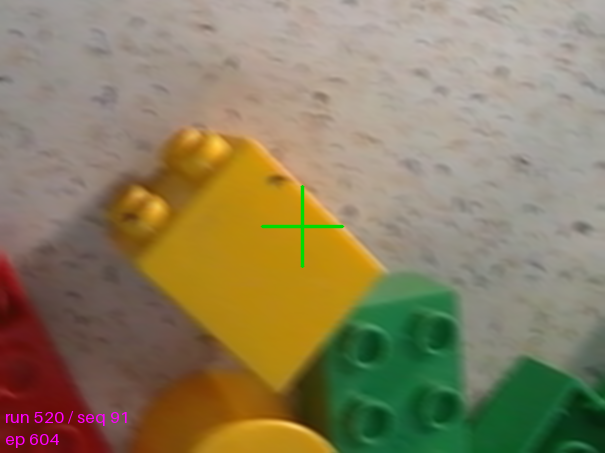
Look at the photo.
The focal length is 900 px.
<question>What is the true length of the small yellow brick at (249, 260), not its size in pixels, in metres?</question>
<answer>0.047 meters.</answer>
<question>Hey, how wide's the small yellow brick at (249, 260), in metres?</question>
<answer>0.031 meters.</answer>
